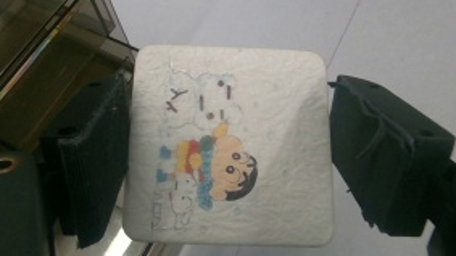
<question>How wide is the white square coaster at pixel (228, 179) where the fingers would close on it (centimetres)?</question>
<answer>approx. 5.5 cm</answer>
